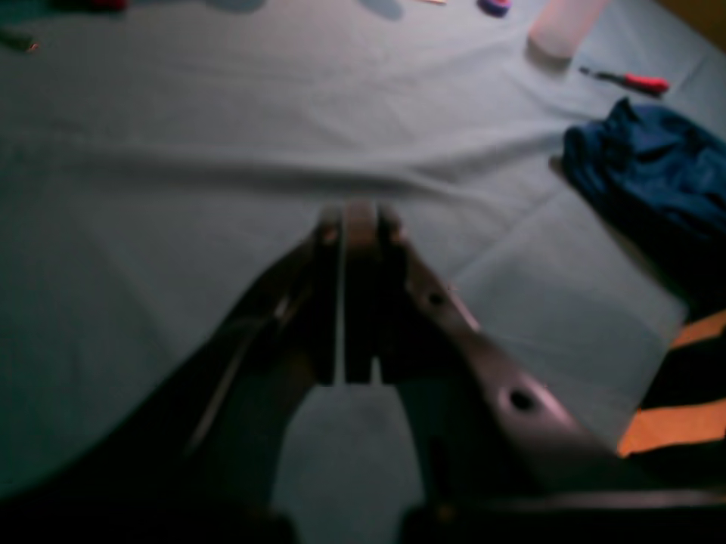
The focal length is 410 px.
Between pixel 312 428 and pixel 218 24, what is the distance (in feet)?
1.417

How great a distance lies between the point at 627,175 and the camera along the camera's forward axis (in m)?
0.470

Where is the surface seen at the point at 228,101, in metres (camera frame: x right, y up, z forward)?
(-0.124, 0.157, 0.378)

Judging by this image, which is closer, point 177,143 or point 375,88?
point 177,143

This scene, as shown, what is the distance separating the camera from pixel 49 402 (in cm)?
21.5

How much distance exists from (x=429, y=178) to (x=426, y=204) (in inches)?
1.28

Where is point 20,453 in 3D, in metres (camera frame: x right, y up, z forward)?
(-0.171, -0.091, 0.199)

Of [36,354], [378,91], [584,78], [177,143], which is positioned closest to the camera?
[36,354]

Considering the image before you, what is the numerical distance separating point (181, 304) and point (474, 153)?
13.02 inches

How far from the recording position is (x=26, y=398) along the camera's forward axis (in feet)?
0.698

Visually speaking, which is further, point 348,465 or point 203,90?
point 203,90

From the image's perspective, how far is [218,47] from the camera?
41.9 centimetres

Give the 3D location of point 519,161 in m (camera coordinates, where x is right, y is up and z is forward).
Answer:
(0.174, 0.123, 0.460)

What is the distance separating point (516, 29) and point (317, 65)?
1.333 feet

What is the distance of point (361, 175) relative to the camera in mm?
374

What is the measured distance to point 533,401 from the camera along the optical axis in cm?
6.1

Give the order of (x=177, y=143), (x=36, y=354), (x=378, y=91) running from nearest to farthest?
1. (x=36, y=354)
2. (x=177, y=143)
3. (x=378, y=91)

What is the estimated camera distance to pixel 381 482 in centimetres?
24.2

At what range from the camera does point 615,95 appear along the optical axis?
63.9 centimetres

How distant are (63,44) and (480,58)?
19.31 inches

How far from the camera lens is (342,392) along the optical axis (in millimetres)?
264

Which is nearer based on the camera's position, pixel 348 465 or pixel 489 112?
pixel 348 465
